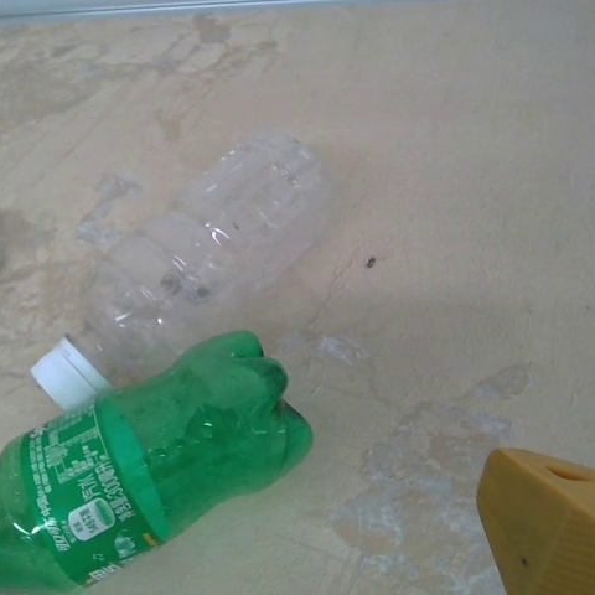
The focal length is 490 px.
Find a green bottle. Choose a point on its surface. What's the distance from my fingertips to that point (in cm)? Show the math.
Where the fingertips would meet: at (232, 470), depth ≈ 9.4 cm
Green bottle: at (98, 486), depth ≈ 16.1 cm
Forward = object depth − fingertip depth = 16.1 − 9.4 = 6.7 cm
Right of the fingertips ≈ -4.4 cm
Down from the fingertips ≈ 3.0 cm
Straight-line distance = √(forward² + right² + down²) = √(6.7² + (-4.4)² + 3.0²) = 8.6 cm
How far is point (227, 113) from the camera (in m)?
0.339
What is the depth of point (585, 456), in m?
0.205
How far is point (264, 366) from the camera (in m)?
0.186
